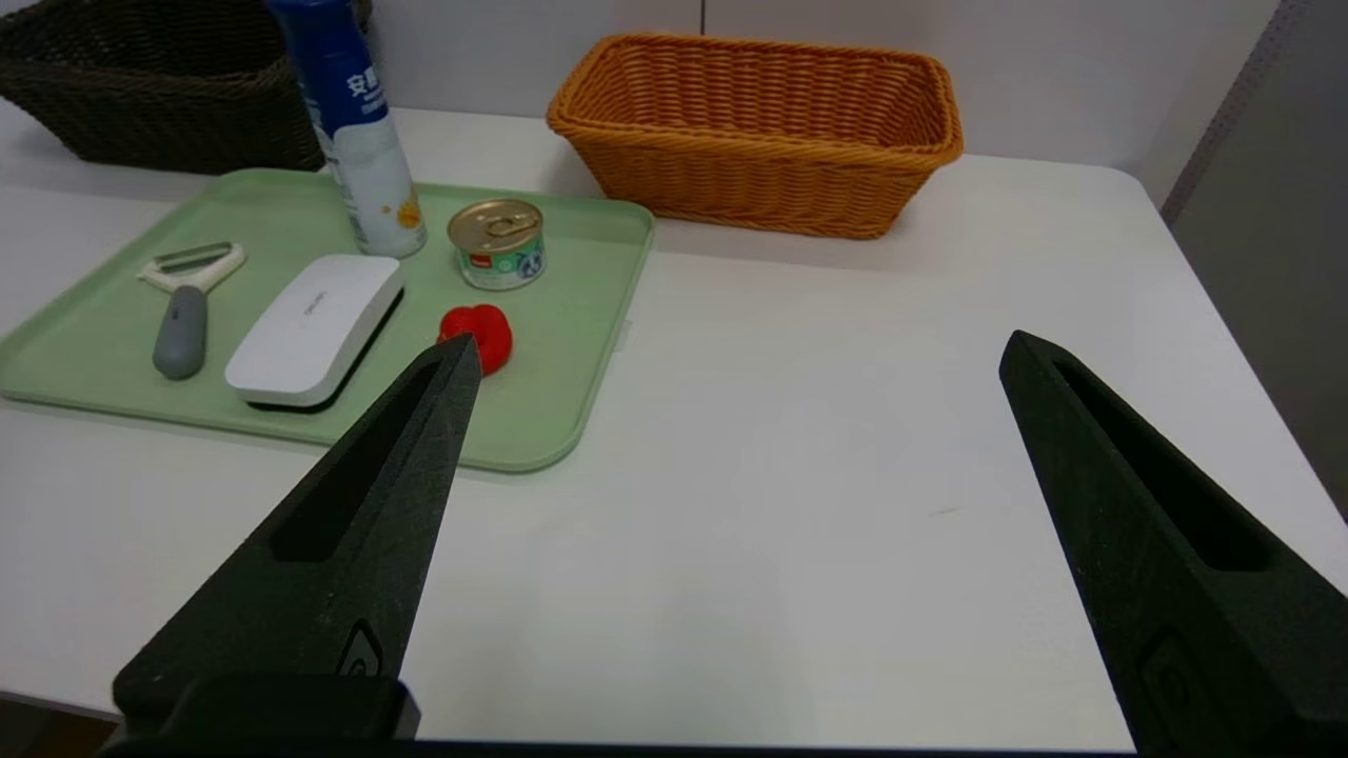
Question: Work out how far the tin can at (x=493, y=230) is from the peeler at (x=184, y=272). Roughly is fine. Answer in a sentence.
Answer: From the tin can at (x=493, y=230) to the peeler at (x=184, y=272) it is 23 cm.

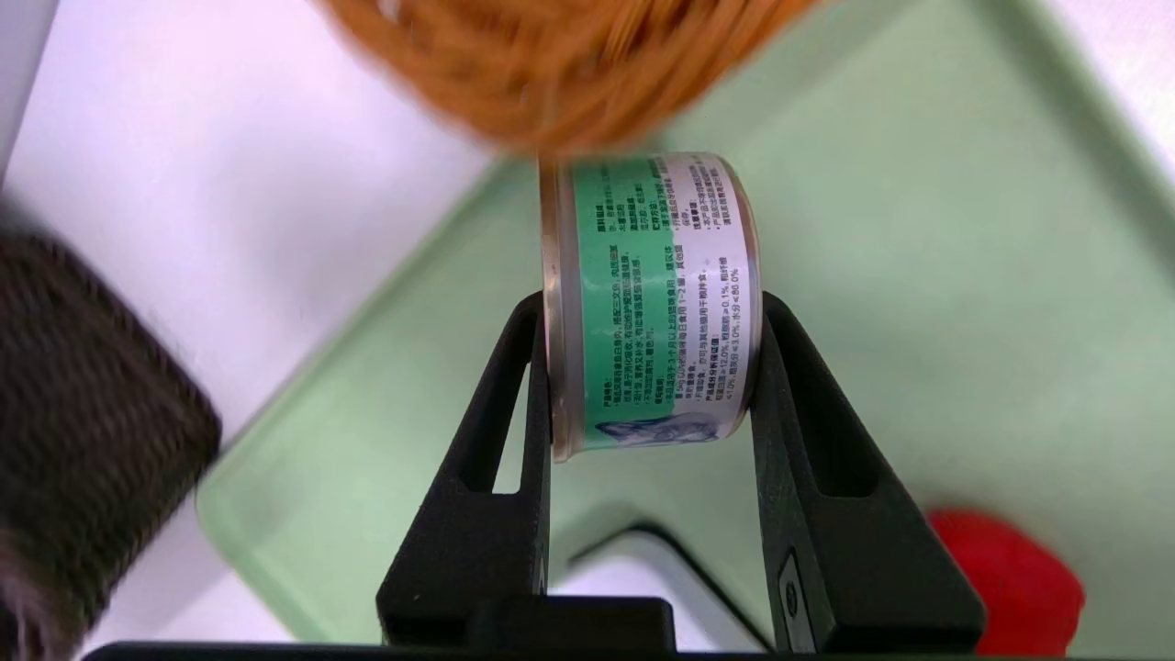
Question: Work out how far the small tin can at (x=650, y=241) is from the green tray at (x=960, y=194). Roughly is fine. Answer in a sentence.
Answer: From the small tin can at (x=650, y=241) to the green tray at (x=960, y=194) it is 9 cm.

